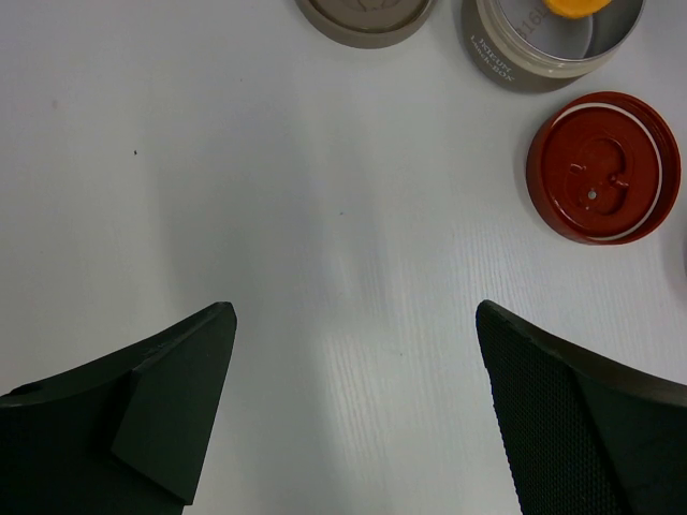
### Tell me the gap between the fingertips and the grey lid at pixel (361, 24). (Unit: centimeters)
24.8 cm

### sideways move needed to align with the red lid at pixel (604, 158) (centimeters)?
right: 19.8 cm

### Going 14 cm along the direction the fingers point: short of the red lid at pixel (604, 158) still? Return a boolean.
true

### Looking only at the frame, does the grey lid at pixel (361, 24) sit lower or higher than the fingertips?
higher

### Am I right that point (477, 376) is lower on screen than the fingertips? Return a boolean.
true

